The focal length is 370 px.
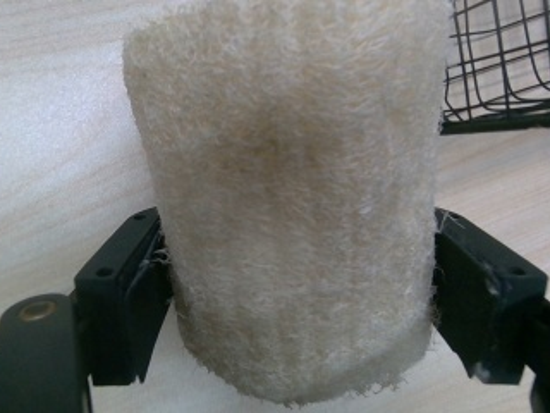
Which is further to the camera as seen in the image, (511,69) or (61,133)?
(511,69)

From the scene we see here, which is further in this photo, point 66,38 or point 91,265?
point 66,38

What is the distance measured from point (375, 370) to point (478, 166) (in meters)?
0.112

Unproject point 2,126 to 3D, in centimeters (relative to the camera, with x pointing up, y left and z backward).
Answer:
(2.3, 7.8, -10.2)

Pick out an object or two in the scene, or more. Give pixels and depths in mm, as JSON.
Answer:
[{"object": "fuzzy cream roll", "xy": [287, 188], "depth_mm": 51}]

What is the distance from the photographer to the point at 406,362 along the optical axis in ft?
0.212

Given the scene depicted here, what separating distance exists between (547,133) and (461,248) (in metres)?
0.109

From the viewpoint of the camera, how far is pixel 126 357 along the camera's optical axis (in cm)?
6.8

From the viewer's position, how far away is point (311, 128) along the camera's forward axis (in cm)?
4.8

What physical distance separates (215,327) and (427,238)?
0.124ft

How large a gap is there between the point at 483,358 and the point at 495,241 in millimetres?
24

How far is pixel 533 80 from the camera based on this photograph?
14.6 centimetres

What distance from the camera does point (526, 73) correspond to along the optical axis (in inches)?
5.68

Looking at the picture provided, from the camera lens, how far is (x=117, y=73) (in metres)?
0.108

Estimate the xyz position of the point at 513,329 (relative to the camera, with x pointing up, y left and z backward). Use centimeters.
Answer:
(-2.2, -4.3, -6.9)

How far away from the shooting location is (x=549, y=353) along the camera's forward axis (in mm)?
65

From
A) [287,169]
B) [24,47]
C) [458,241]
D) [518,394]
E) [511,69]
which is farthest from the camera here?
[518,394]

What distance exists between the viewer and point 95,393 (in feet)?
0.347
